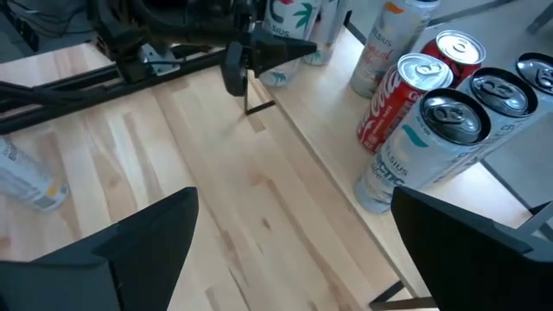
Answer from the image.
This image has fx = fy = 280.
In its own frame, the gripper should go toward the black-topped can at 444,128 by 11cm to the right and 0cm up.
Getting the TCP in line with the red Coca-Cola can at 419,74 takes 13cm to the right and 3cm up.
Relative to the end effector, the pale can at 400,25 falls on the right.
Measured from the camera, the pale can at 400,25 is 31cm away.
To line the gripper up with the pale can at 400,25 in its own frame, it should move 13cm to the right and 8cm up.
